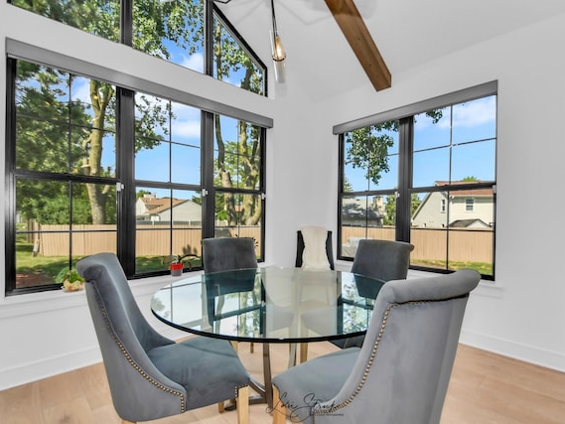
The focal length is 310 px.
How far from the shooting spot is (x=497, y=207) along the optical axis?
2.71 metres

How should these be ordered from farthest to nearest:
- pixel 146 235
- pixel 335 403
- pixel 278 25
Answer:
pixel 278 25, pixel 146 235, pixel 335 403

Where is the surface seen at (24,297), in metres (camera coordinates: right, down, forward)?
(-1.78, 0.59, 2.13)

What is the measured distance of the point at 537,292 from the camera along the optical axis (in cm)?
247

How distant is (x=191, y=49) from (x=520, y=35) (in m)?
3.02

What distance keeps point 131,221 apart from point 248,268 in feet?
3.70

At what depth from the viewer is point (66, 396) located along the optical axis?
1.95 m

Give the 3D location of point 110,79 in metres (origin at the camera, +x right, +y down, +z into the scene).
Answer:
(-1.39, -1.06, 2.49)

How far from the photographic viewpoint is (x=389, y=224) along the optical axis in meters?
3.65

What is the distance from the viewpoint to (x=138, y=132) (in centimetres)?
283

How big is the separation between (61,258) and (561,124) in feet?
13.2

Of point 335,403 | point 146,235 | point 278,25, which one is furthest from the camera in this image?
point 278,25

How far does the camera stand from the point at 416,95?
327cm

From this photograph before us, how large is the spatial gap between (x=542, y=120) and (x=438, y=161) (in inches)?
35.5

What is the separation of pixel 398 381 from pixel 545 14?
311cm

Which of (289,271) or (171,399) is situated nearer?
(171,399)

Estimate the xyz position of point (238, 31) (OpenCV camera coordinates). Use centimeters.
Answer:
(-52, -215, 368)

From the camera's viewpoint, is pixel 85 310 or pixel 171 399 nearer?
pixel 171 399

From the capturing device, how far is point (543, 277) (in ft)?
8.04

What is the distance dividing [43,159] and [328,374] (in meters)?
2.47

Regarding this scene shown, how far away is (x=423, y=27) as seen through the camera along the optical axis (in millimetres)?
2926

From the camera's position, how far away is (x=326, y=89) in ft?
13.4

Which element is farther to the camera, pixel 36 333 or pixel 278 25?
pixel 278 25
